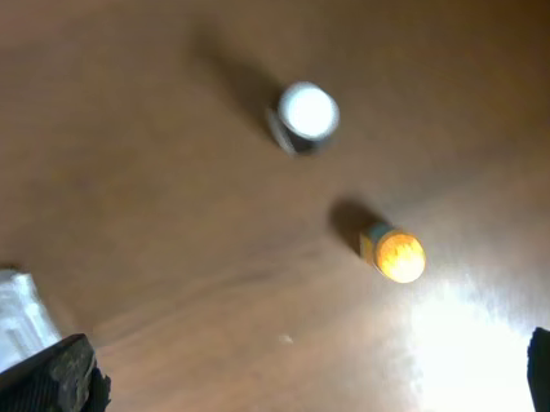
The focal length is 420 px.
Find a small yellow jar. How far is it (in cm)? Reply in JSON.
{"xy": [393, 251], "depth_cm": 33.3}
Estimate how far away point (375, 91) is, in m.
0.376
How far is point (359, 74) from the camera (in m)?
0.373
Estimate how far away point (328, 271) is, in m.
0.386
